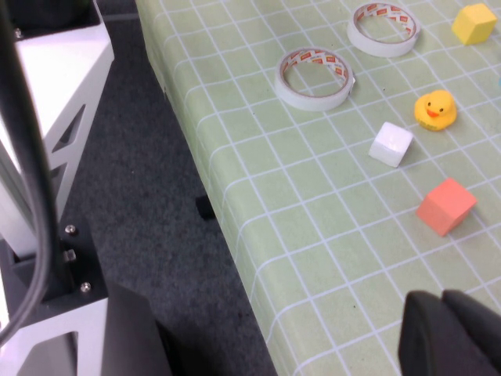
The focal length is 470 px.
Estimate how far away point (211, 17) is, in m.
0.647
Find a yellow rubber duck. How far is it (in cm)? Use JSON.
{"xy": [436, 109], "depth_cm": 52.9}
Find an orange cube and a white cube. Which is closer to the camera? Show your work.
Orange cube: pixel (446, 204), depth ≈ 45.9 cm
White cube: pixel (391, 143), depth ≈ 50.7 cm
Compare the depths: 45.9 < 50.7
Answer: orange cube
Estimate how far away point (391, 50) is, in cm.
61.0
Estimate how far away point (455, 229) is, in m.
0.486
